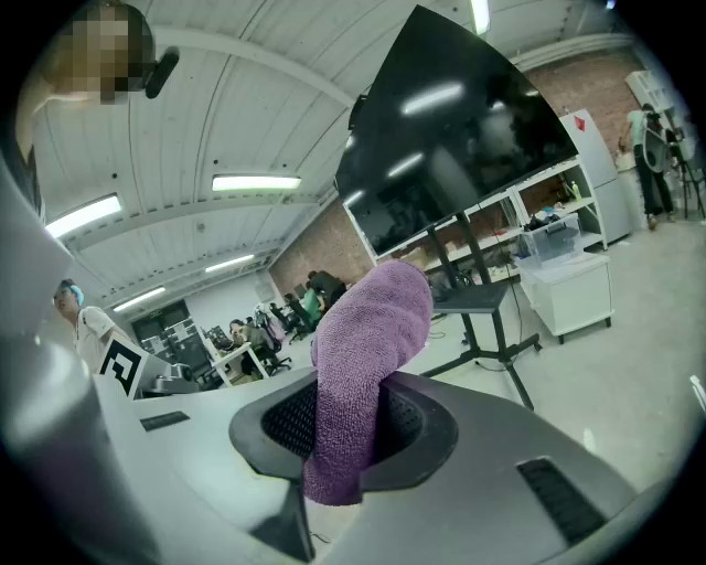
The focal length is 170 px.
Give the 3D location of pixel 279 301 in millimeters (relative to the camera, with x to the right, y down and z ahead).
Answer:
(-2369, 605, 5324)

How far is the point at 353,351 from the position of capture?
81mm

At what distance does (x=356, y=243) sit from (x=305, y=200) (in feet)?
4.62

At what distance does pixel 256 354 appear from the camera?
2333 mm

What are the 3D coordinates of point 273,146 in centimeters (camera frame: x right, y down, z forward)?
(-97.5, -173.2, 163.8)

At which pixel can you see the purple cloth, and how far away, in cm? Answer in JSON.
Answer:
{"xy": [368, 330], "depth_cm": 9.0}

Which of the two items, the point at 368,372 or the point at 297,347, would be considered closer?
the point at 368,372

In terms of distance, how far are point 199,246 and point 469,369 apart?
4.41 m

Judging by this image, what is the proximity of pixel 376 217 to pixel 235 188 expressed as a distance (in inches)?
66.09

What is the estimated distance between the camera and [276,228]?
3945mm

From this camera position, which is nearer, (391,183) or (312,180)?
(391,183)

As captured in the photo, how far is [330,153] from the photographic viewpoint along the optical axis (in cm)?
228.9

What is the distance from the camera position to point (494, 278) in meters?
1.65

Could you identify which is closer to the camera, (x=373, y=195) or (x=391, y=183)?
(x=391, y=183)

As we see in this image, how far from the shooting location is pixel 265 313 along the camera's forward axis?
2589 mm

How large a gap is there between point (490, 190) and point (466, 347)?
1.26 metres

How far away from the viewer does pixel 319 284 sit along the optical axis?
9.931 feet

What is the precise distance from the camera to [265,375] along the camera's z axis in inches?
80.80
